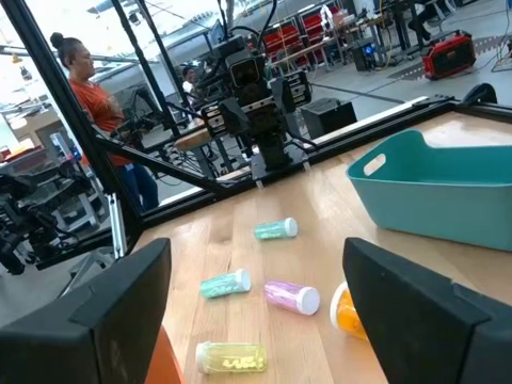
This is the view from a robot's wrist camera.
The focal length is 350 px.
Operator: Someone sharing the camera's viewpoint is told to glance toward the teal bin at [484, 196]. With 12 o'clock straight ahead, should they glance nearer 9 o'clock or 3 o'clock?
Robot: 3 o'clock
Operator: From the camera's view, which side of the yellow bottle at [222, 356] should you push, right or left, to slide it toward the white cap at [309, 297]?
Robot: left
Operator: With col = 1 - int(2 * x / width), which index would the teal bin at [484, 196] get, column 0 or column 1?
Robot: column 0
